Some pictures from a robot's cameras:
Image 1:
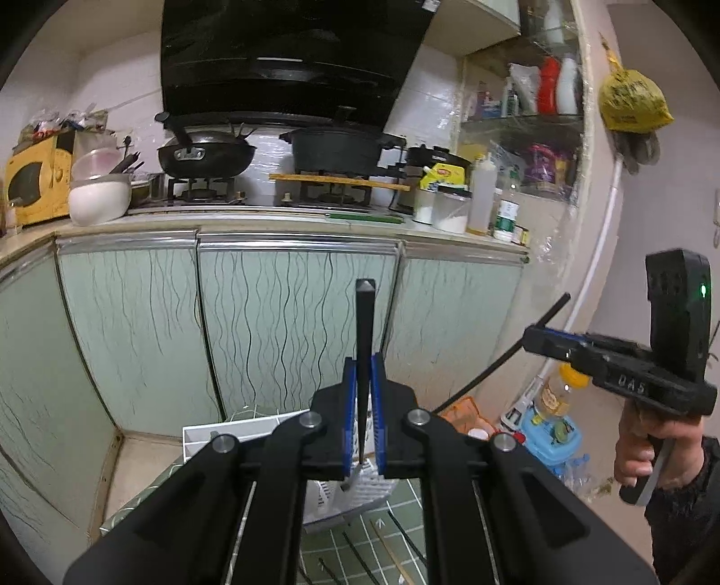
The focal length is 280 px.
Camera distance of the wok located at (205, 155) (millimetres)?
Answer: 570
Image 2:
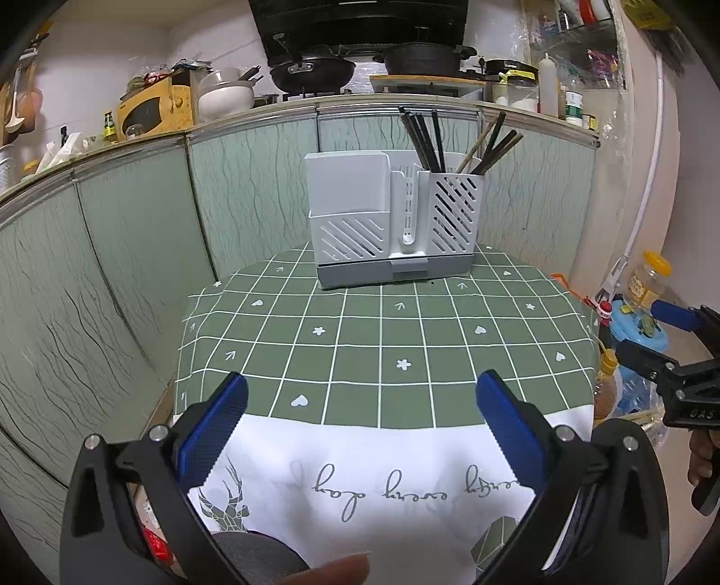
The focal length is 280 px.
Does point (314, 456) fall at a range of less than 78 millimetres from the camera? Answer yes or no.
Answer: No.
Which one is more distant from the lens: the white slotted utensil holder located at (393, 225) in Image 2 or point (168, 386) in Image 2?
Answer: point (168, 386) in Image 2
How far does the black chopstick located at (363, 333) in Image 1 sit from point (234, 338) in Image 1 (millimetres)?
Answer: 594
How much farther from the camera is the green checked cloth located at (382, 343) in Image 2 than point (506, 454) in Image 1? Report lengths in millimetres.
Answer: 246
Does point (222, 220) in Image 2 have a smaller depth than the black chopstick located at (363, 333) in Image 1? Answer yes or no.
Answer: No.
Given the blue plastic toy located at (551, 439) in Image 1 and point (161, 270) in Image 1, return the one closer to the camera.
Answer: point (161, 270) in Image 1
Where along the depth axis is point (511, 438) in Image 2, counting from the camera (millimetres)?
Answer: 74
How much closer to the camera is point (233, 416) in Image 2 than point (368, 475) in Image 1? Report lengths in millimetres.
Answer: 157
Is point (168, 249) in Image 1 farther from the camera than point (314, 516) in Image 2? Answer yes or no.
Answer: Yes.
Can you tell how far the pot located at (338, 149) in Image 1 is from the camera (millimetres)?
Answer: 699
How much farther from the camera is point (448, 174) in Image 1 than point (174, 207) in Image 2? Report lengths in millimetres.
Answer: 160
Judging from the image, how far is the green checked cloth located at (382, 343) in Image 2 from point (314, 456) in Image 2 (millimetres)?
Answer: 148
